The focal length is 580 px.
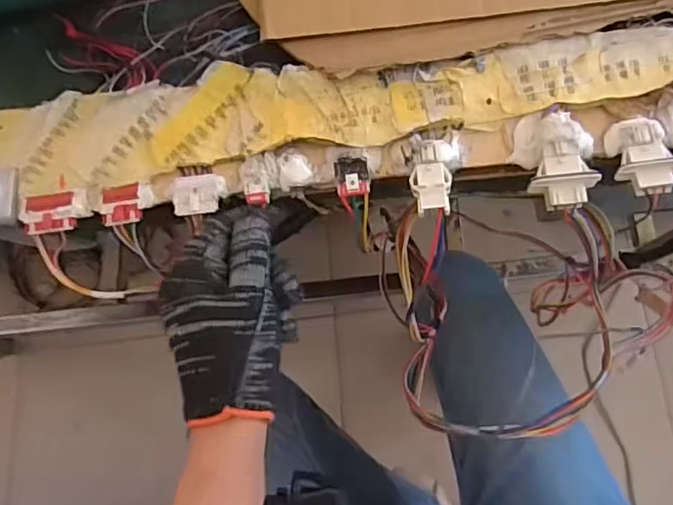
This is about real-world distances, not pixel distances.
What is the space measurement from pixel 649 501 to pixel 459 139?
0.943 m

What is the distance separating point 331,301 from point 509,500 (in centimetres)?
64.6

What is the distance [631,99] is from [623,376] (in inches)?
32.75

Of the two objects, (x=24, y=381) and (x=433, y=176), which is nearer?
(x=433, y=176)

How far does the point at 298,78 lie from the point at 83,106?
0.481 ft

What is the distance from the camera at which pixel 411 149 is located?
14.30 inches

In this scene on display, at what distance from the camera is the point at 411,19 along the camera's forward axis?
38.6 centimetres

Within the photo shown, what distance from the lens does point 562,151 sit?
1.123 ft

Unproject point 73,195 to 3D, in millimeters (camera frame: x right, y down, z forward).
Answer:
(-168, -39, 399)

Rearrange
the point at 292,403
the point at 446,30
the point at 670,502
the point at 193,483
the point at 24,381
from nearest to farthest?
the point at 193,483, the point at 446,30, the point at 292,403, the point at 670,502, the point at 24,381

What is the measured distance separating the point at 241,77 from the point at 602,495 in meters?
0.478

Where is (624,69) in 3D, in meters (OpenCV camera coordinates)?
(0.194, -0.124, 0.358)

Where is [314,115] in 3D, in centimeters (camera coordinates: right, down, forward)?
(-1.4, -9.3, 38.4)

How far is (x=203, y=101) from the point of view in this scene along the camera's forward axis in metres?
0.398

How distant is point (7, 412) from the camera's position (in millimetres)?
1223

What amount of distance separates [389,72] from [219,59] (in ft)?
0.385

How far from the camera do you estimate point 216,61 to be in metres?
0.398

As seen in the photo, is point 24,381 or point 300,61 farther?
point 24,381

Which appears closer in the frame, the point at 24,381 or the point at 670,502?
the point at 670,502

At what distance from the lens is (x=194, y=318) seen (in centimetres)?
34.7

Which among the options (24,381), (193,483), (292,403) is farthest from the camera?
(24,381)

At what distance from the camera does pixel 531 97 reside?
36.5 cm

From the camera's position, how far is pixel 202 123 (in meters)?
0.396
